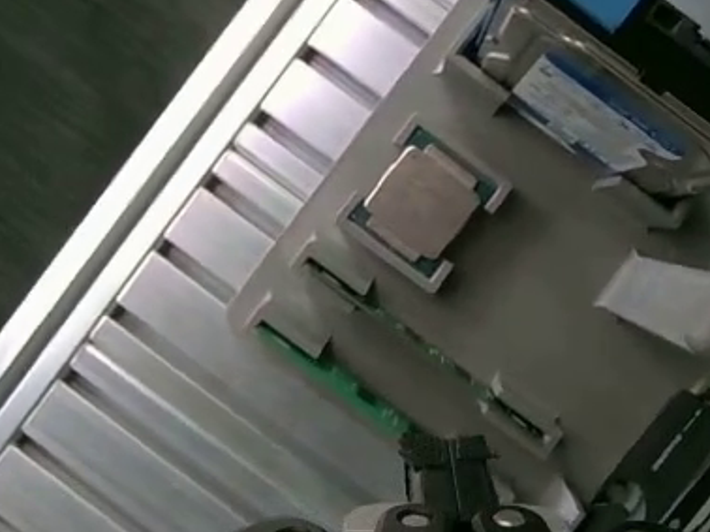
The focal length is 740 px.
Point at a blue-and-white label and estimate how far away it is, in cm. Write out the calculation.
Pixel: (581, 117)
Endpoints: (527, 71), (646, 160)
Apparent size = √((646 − 527)² + (160 − 71)²) = 149 px
Actual size ≈ 5.6 cm
Distance from the camera = focal length × actual size / apparent size = 740 × 5.6 / 149 = 27.8 cm
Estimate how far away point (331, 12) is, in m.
0.371
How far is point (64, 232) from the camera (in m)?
1.204
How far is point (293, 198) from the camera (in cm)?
36.7
